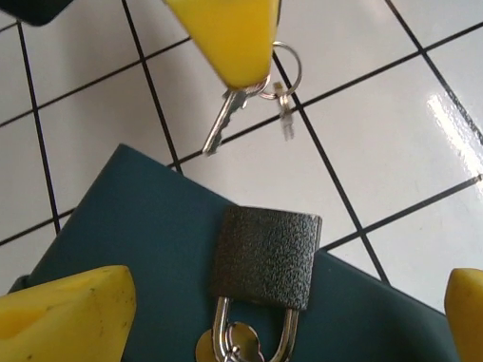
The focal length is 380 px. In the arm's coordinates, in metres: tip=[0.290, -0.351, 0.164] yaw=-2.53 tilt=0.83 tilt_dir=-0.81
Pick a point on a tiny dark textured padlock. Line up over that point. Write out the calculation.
Tiny dark textured padlock: pixel (267, 255)
Where the gripper would land: (299, 287)
Gap right in the picture ≈ -0.009 m
Gap up in the picture ≈ 0.009 m
Picture right, in the arm's axes = (cos(yaw), sin(yaw)) = (cos(-2.53), sin(-2.53)) = (-0.819, -0.574)
Picture up, in the arm's axes = (-sin(yaw), cos(yaw)) = (0.574, -0.819)
Move = gap right × picture right + gap up × picture up = -0.009 × (-0.819, -0.574) + 0.009 × (0.574, -0.819) = (0.013, -0.002) m
Goal = tip + move = (0.290, -0.351) + (0.013, -0.002) = (0.303, -0.353) m
Length of the move = √(0.013² + (-0.002)²) = 0.013 m
Already lined up (within 0.02 m)? 0.013 < 0.02, so yes
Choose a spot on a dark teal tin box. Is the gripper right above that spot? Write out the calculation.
Dark teal tin box: pixel (125, 234)
Where the gripper would land: (299, 287)
Gap right in the picture ≈ -0.063 m
Gap up in the picture ≈ 0.018 m
Picture right, in the arm's axes = (cos(yaw), sin(yaw)) = (cos(-2.53), sin(-2.53)) = (-0.819, -0.574)
Picture up, in the arm's axes = (-sin(yaw), cos(yaw)) = (0.574, -0.819)
Move = gap right × picture right + gap up × picture up = -0.063 × (-0.819, -0.574) + 0.018 × (0.574, -0.819) = (0.062, 0.021) m
Goal = tip + move = (0.290, -0.351) + (0.062, 0.021) = (0.352, -0.330) m
Length of the move = √(0.062² + 0.021²) = 0.065 m
Lined up (within 0.02 m)? 0.065 ≥ 0.02, so no
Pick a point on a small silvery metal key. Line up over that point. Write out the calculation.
Small silvery metal key: pixel (220, 122)
Where the gripper would land: (299, 287)
Gap right in the picture ≈ -0.026 m
Gap up in the picture ≈ 0.054 m
Picture right, in the arm's axes = (cos(yaw), sin(yaw)) = (cos(-2.53), sin(-2.53)) = (-0.819, -0.574)
Picture up, in the arm's axes = (-sin(yaw), cos(yaw)) = (0.574, -0.819)
Move = gap right × picture right + gap up × picture up = -0.026 × (-0.819, -0.574) + 0.054 × (0.574, -0.819) = (0.052, -0.029) m
Goal = tip + move = (0.290, -0.351) + (0.052, -0.029) = (0.342, -0.380) m
Length of the move = √(0.052² + (-0.029)²) = 0.060 m
Already lined up (within 0.02 m)? 0.060 ≥ 0.02, so no
